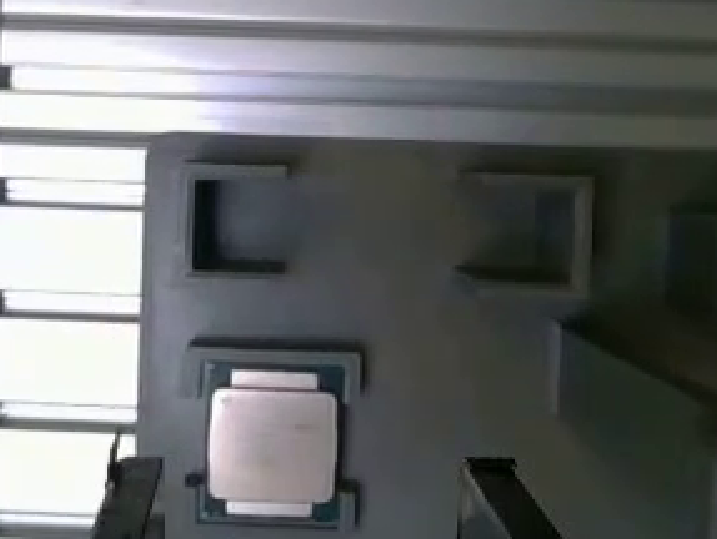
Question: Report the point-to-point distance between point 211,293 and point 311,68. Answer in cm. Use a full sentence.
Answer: From point 211,293 to point 311,68 it is 8.5 cm.

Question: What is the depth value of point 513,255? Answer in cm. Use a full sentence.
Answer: The distance between the lens and point 513,255 is 34.7 cm.

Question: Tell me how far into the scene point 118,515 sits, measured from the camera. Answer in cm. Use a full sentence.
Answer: In this image, the depth of point 118,515 is roughly 13.6 cm.

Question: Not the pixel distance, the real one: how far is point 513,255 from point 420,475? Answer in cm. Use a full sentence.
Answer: From point 513,255 to point 420,475 it is 8.2 cm.

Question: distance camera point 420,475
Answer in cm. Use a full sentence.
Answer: Judging by eye, point 420,475 is 35.3 cm from the camera.

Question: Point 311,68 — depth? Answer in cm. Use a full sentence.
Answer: In this image, the depth of point 311,68 is roughly 33.9 cm.

